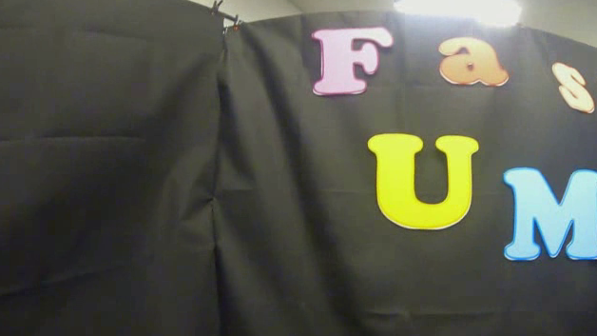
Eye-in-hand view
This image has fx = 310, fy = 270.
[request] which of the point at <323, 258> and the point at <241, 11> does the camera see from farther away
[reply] the point at <241, 11>
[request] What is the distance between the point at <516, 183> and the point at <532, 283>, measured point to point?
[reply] 35 cm
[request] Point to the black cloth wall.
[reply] <70, 218>
